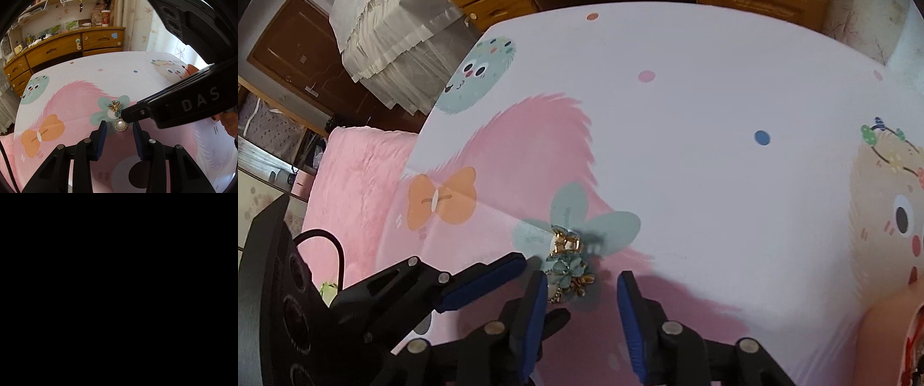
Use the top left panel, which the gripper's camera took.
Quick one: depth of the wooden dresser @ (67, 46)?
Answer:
50.6 cm.
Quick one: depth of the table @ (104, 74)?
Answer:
21.2 cm.
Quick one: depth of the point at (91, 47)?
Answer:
60.1 cm.
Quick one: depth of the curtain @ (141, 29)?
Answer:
44.2 cm.
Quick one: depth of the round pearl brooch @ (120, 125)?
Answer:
13.0 cm.
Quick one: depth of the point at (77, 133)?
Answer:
11.9 cm.
